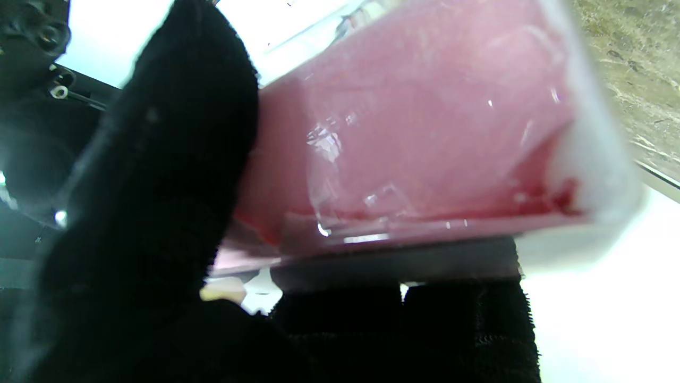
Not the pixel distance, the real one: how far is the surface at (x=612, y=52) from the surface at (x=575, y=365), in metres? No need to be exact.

0.43 m

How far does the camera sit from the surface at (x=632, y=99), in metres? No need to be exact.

0.28 m

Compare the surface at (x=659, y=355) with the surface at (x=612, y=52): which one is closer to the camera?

the surface at (x=612, y=52)

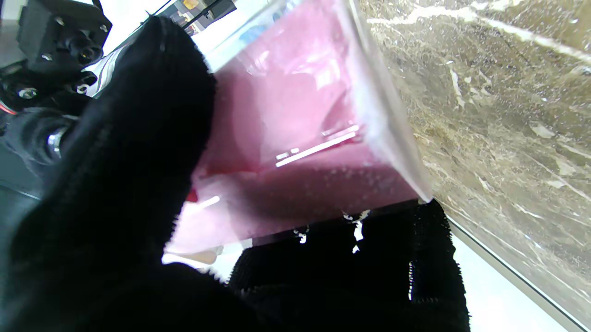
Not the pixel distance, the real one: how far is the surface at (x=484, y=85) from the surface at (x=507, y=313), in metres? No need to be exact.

0.46 m

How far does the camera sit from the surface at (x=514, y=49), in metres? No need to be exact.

0.16 m

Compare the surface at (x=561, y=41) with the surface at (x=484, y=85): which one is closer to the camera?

the surface at (x=561, y=41)

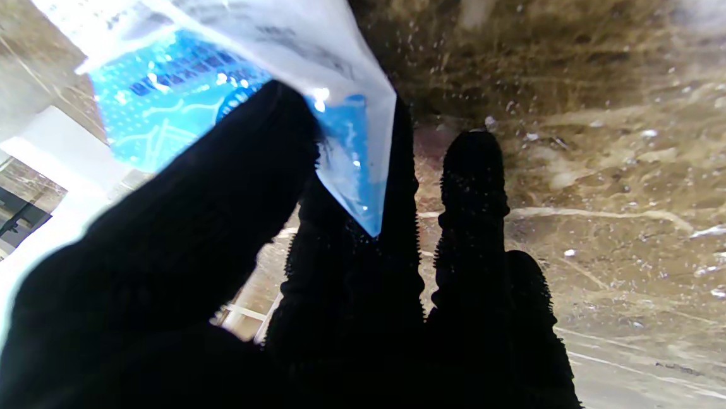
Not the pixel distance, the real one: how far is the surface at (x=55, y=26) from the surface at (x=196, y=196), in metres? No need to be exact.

0.13 m

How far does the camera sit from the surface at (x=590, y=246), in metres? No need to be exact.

0.13 m

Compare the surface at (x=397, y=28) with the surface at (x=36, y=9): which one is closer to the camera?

the surface at (x=397, y=28)

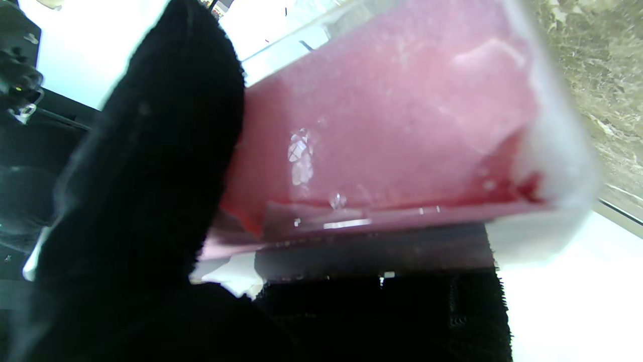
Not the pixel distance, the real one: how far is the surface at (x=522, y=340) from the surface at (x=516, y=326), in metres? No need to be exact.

0.02 m

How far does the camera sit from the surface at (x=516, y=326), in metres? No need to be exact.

0.45 m

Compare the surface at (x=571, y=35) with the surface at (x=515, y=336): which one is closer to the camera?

the surface at (x=571, y=35)

